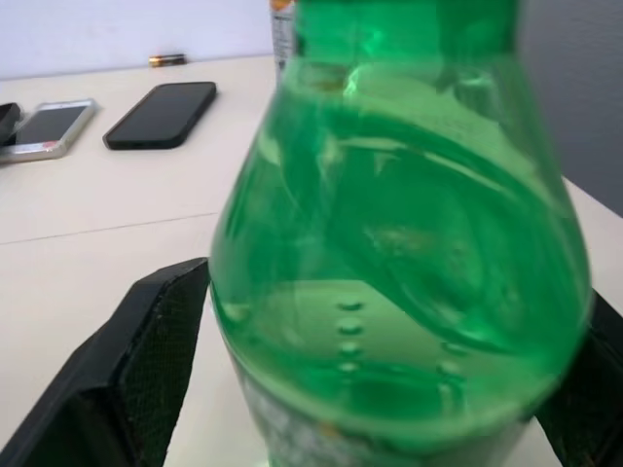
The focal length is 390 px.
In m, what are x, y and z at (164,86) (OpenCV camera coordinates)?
(-0.175, -0.182, 0.471)

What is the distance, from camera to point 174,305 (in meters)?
0.075

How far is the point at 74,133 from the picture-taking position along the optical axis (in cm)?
39.2

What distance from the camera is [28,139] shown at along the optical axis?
0.384m

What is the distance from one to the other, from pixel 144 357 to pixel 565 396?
73 millimetres

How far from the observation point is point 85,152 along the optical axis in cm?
36.1

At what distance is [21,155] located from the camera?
0.363 m

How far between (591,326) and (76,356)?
8.6 centimetres

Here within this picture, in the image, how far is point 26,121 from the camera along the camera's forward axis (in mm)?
429

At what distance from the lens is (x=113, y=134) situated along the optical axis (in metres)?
0.367

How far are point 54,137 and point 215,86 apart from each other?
0.605ft

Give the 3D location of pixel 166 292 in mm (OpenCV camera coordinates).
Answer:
(-26, 11, 72)

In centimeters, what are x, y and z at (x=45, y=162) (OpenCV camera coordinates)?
(-24.3, -6.6, 35.4)

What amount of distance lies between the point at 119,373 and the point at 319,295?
4.3cm

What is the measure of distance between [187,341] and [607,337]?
79 mm

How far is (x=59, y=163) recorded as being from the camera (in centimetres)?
34.8

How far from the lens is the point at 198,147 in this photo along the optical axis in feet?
1.147
